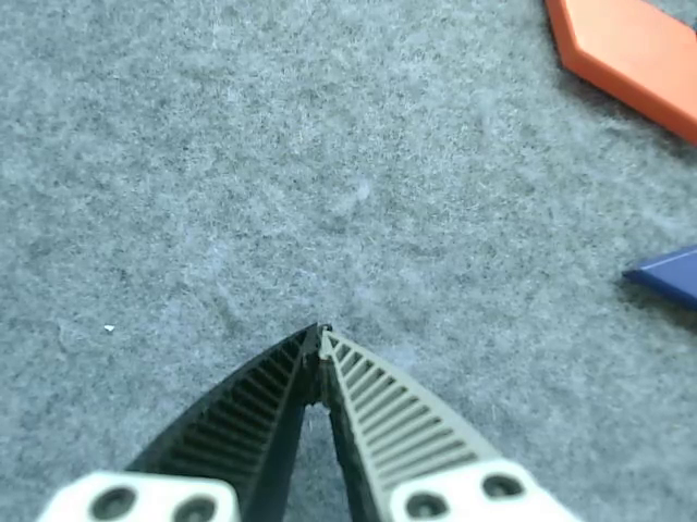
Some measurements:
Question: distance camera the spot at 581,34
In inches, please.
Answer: 5.6 inches.

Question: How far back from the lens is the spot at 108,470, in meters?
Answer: 0.135 meters.

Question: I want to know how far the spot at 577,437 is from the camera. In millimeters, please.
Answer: 132 millimeters.

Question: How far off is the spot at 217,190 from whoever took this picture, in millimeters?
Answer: 148 millimeters.

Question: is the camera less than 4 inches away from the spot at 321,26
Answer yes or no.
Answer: No.

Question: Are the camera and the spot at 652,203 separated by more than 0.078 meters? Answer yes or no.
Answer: Yes.

